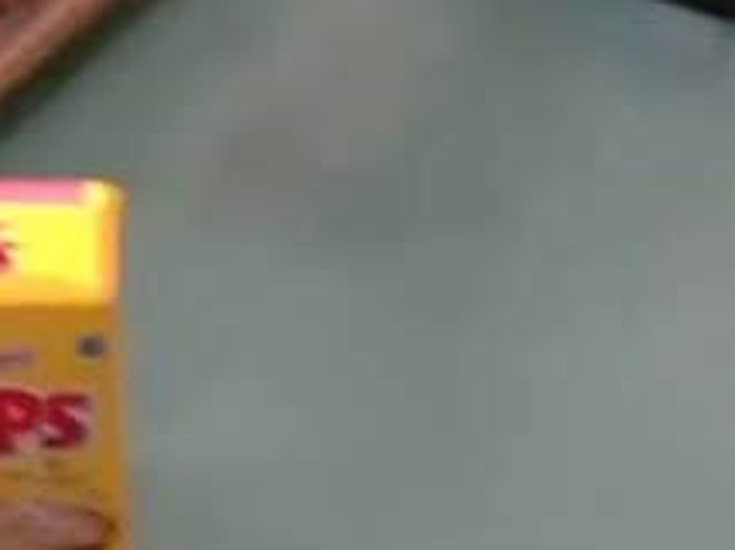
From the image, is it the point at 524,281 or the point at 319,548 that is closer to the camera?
the point at 319,548

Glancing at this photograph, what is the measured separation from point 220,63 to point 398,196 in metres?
0.116

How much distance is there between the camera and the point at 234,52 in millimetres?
538

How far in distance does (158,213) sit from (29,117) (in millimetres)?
83

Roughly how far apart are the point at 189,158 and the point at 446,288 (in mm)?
125

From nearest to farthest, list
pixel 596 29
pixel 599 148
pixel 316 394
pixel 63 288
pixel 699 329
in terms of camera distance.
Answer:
pixel 63 288 < pixel 316 394 < pixel 699 329 < pixel 599 148 < pixel 596 29

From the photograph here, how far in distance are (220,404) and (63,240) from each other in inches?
5.57

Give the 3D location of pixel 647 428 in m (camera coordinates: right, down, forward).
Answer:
(0.101, 0.056, 0.410)

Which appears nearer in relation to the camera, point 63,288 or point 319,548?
point 63,288

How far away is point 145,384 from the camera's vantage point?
38.7cm

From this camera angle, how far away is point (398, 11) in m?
0.581

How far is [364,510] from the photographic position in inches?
14.37

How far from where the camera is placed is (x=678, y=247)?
1.592 feet

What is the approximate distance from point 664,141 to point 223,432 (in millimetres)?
269

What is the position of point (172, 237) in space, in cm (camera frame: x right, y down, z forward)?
(-7.9, -1.5, 44.2)

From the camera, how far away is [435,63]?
21.81 inches

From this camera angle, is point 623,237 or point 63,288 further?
point 623,237

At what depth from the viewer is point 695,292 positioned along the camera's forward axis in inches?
18.40

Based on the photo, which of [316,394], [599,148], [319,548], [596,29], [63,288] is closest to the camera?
[63,288]

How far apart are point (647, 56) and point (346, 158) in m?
0.183

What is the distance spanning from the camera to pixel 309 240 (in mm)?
453

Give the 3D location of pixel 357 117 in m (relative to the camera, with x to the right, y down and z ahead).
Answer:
(-0.006, -0.070, 0.515)

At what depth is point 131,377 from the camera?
389 millimetres
